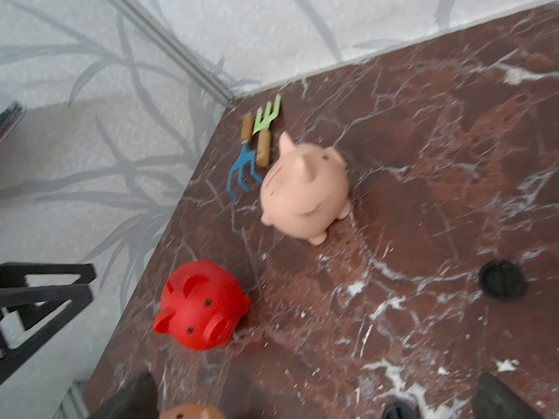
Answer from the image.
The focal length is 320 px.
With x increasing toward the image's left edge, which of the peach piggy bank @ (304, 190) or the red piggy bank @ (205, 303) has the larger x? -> the red piggy bank
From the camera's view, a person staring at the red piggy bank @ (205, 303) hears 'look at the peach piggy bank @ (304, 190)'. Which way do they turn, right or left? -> right
